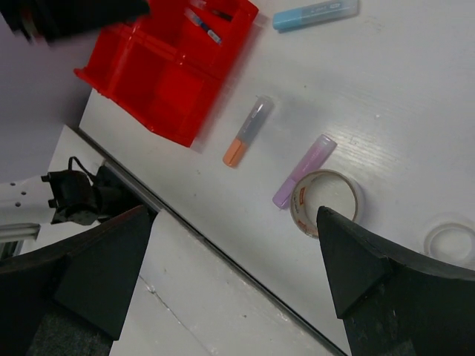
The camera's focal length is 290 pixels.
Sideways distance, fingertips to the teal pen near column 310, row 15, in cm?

The lateral offset of the teal pen near column 310, row 15 from the gripper fingertips is 9.6 centimetres right.

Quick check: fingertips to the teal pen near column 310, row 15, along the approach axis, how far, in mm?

Measured along the approach axis, the fingertips are short of the teal pen near column 310, row 15 by 349 millimetres.

